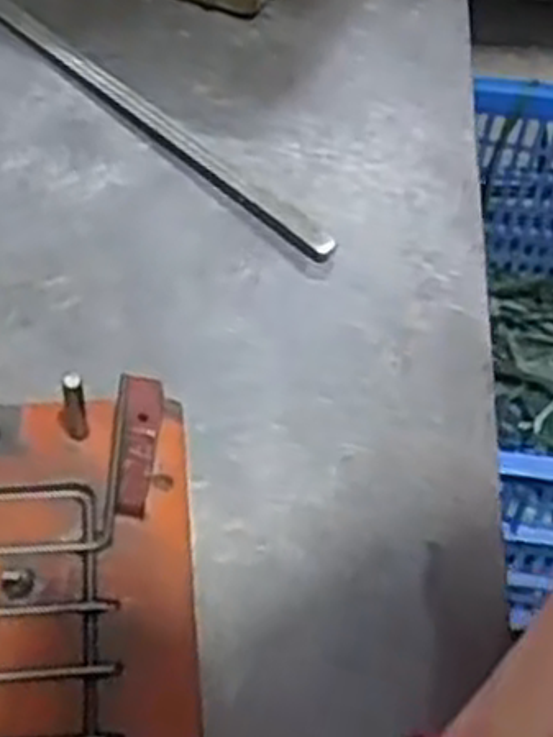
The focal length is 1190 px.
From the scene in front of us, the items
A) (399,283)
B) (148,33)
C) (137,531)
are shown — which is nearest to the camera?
(137,531)

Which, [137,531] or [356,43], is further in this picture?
[356,43]

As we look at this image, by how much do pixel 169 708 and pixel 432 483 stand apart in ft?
0.405

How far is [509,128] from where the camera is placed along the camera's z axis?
1122mm

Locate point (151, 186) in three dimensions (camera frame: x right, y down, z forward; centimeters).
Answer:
(-5.2, -7.5, 48.9)

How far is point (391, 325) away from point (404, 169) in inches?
3.10

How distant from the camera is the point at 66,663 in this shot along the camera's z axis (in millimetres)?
375

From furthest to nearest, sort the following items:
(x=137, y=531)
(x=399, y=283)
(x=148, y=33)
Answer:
(x=148, y=33) → (x=399, y=283) → (x=137, y=531)

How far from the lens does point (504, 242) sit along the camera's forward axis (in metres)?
1.286

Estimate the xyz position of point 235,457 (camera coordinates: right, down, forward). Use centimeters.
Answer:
(-1.5, 3.1, 42.8)

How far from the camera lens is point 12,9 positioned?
21.08 inches

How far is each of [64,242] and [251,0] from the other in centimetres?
15.3

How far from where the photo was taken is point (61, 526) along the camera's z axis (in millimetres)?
398

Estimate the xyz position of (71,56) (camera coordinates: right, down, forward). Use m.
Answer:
(-0.092, -0.140, 0.520)

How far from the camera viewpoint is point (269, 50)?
20.91 inches

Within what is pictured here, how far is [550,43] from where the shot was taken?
5.247ft

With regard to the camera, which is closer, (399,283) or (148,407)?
(148,407)

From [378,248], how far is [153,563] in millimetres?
162

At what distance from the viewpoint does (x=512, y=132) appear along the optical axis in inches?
44.34

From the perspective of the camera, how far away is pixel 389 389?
0.449 meters

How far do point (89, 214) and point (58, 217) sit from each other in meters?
0.013

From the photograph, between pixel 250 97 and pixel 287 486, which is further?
pixel 250 97

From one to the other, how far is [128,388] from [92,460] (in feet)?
0.104
